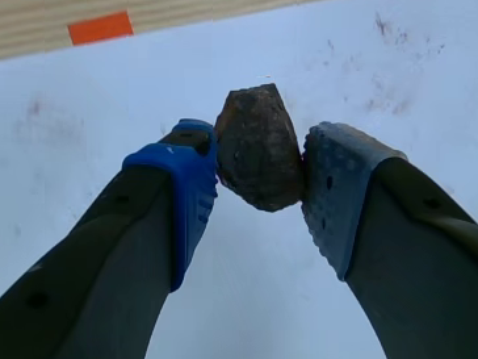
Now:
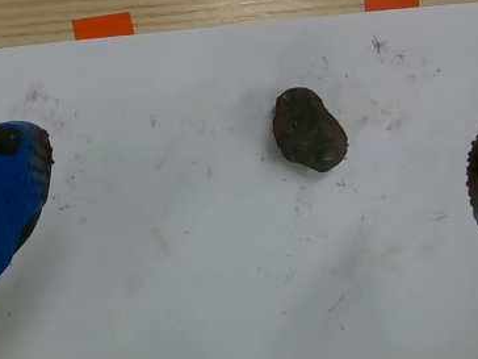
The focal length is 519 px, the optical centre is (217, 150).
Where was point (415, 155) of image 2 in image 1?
[422, 134]
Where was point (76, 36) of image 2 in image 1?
[74, 41]
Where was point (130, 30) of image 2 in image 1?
[129, 30]
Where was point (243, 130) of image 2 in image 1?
hidden
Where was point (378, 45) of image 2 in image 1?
[382, 25]
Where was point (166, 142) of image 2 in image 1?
hidden
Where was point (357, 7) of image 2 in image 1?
out of view
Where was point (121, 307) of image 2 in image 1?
hidden
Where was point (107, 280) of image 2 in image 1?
hidden
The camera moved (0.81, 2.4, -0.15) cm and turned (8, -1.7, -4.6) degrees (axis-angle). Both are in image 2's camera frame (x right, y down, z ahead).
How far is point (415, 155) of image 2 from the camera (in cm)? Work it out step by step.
Match in image 1: (422, 134)
Lens distortion: small
Corrected for the turn = (422, 134) rotated by (-8, 1.7, 4.6) degrees = (439, 224)
Parallax in y = 224 - 155 = 69 px
Pixels from centre = 224 - 150 = 74 px
Depth = (focal length * move down - pixels from centre * move ahead) / parallax = (519 * 2.4 - 74 * (-0.15)) / 69 = (1245.6 - (-11.1)) / 69 = 1256.7 / 69 = 18.2 cm
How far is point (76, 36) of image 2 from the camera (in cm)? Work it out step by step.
Match in image 1: (74, 41)
Lens distortion: small
Corrected for the turn = (74, 41) rotated by (-8, 1.7, 4.6) degrees = (99, 105)
Parallax in y = 105 - 36 = 69 px
Pixels from centre = 105 - 150 = -45 px
Depth = (focal length * move down - pixels from centre * move ahead) / parallax = (519 * 2.4 - (-45) * (-0.15)) / 69 = (1245.6 - 6.75) / 69 = 1238.85 / 69 = 18.0 cm
